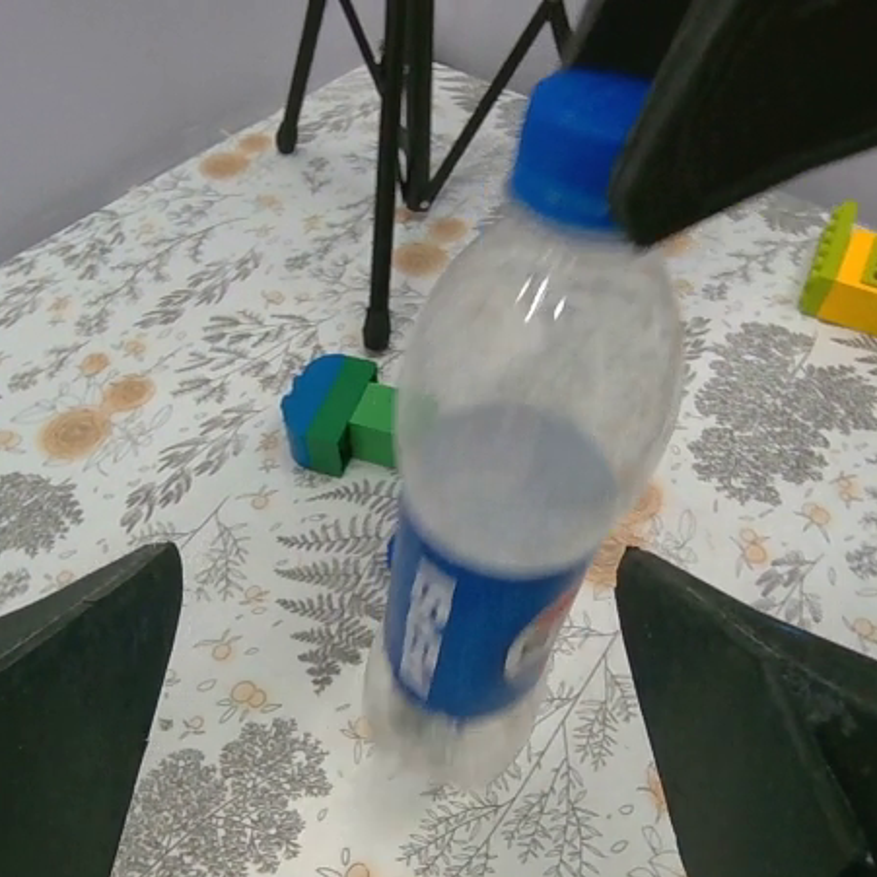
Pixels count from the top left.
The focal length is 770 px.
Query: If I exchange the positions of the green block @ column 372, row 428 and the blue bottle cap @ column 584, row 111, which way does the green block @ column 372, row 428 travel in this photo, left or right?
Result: Right.
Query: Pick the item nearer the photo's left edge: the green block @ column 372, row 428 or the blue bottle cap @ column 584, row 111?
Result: The green block.
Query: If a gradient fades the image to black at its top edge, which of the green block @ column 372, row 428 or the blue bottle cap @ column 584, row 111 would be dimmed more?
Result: The blue bottle cap.
